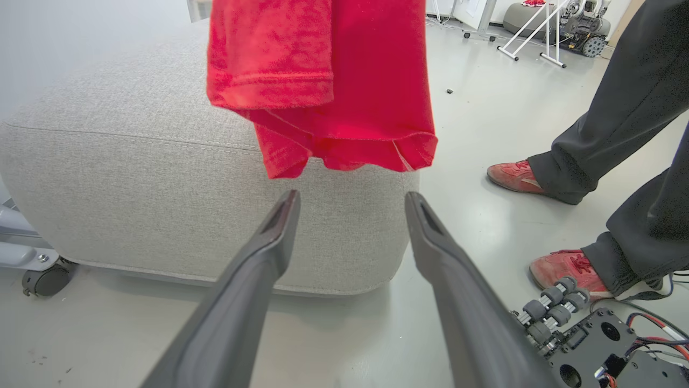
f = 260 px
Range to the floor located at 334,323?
448 millimeters.
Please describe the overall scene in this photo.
Two dark gripper fingers point toward a large grey upholstered piece of furniture with red fabric in front of it. On the right, a person in dark trousers and red shoes stands on a pale, smooth floor near some black machinery with wheels and cables. More equipment, including a white-legged frame, is visible in the background.
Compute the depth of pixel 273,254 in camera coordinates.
76 millimeters.
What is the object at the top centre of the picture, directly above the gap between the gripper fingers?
A piece of red fabric.
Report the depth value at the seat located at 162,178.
273 millimeters.
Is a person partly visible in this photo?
Yes, their legs and feet.
